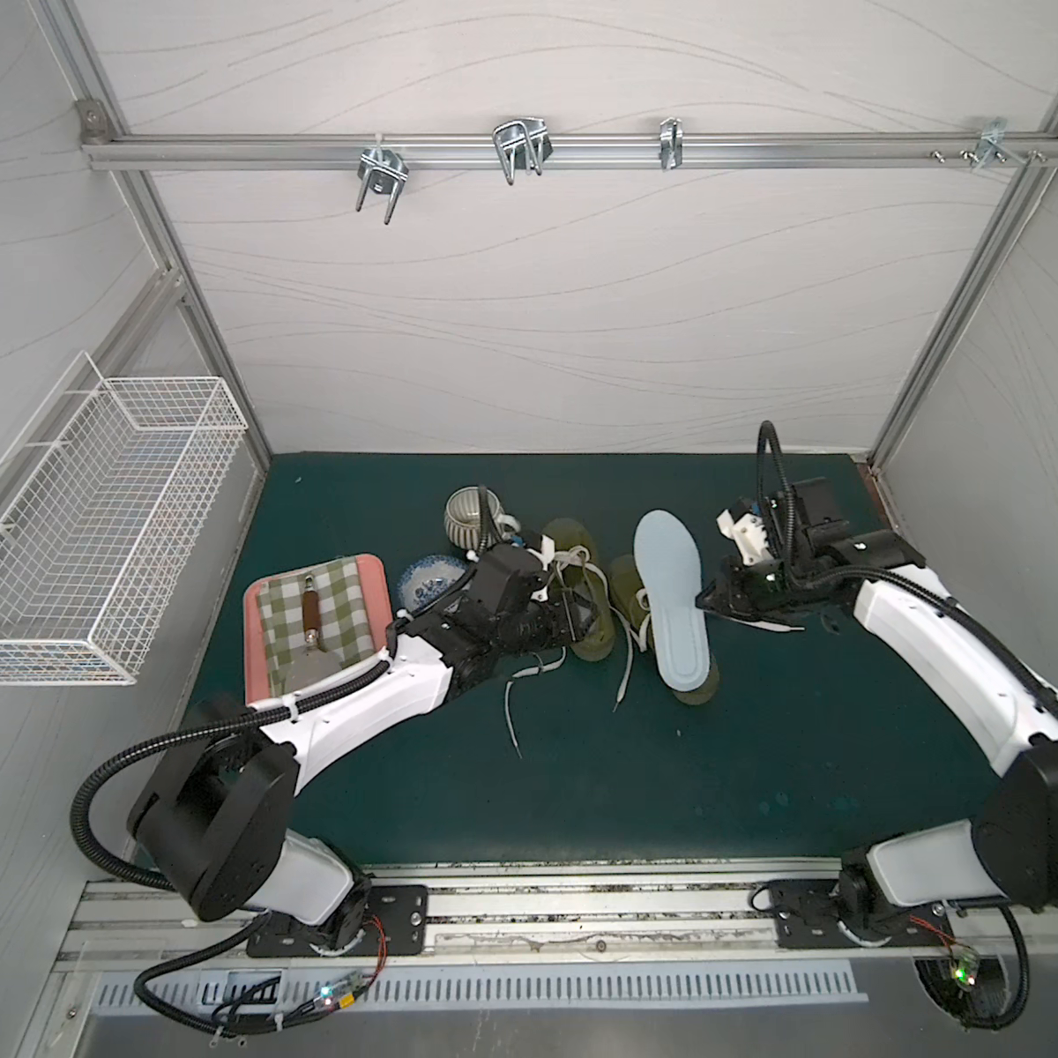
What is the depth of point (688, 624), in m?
0.83
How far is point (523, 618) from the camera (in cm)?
72.0
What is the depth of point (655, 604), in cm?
84.3
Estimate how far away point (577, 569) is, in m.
0.98
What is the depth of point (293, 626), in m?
1.00
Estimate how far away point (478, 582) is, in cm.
65.9
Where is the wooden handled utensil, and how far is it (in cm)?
(310, 597), 102.0 cm
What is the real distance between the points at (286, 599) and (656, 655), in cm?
59.2
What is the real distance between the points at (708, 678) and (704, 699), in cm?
13.8
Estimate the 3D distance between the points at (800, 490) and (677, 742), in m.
0.42
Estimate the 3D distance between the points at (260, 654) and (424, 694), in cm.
50.4
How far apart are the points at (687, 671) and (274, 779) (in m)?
0.52
